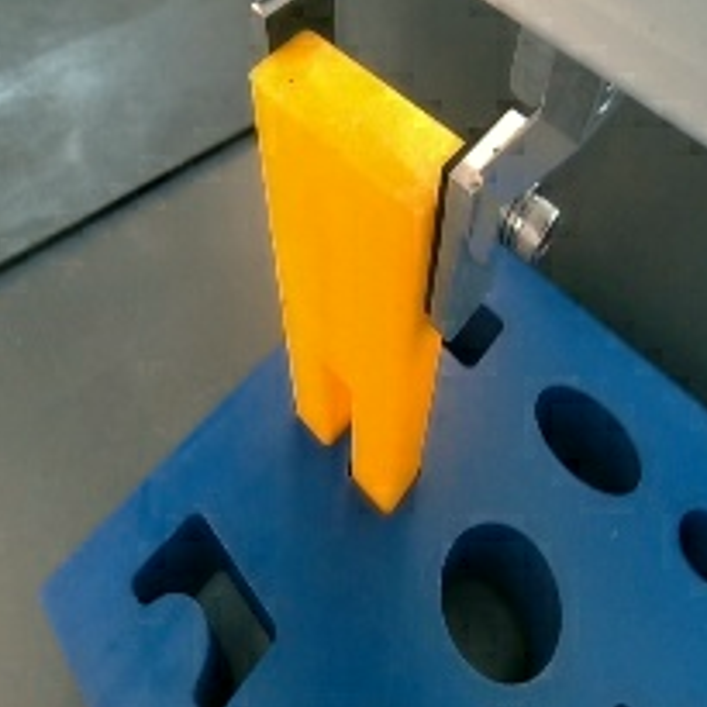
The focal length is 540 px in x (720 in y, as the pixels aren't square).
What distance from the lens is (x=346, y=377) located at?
176 mm

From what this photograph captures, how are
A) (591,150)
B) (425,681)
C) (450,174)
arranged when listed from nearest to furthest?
(450,174) < (425,681) < (591,150)

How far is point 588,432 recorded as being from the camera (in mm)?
245

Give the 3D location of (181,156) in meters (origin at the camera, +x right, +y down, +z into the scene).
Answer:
(-0.120, -0.103, 0.368)

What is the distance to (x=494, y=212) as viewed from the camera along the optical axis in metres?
0.108

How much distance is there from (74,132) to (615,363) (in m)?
0.334

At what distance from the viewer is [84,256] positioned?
1.102 ft

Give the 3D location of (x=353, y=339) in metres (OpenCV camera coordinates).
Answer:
(0.000, -0.003, 0.158)

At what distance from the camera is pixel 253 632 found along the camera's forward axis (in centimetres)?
21.3

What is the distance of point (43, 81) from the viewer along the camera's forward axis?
1.094ft

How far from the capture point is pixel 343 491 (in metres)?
0.218

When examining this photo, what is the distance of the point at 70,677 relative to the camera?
0.231 m

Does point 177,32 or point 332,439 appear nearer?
point 332,439

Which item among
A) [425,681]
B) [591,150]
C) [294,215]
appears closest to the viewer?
[294,215]

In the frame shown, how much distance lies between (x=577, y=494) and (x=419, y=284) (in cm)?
13.0

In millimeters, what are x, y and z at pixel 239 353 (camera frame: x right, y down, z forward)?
(-64, 0, 304)

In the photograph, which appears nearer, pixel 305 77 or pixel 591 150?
pixel 305 77

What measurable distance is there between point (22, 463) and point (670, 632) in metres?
0.294

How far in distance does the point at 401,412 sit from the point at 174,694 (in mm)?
104

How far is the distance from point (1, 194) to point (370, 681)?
1.010 ft

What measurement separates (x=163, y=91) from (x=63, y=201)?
0.285 ft

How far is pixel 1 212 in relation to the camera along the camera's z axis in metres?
0.326

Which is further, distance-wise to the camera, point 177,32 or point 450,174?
point 177,32
